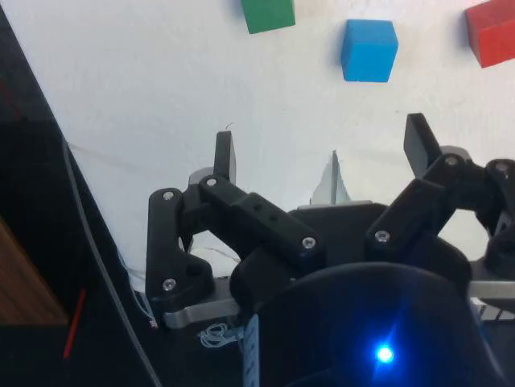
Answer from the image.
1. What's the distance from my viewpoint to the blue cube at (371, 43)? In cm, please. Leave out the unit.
52.2
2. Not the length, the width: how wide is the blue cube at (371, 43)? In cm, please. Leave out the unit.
6.1
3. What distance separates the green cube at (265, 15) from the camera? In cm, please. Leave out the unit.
49.9
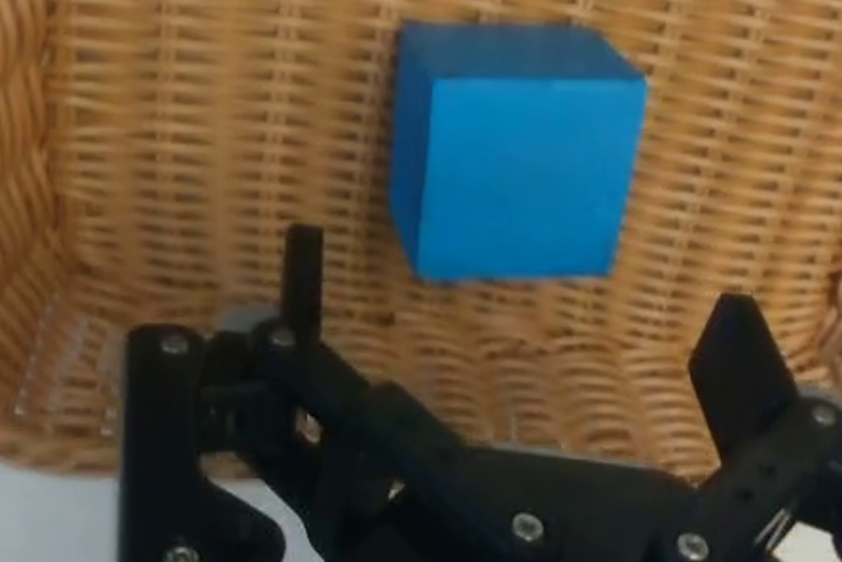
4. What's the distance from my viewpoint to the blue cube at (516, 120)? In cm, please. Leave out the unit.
26.3
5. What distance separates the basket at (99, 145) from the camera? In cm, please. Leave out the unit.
30.7
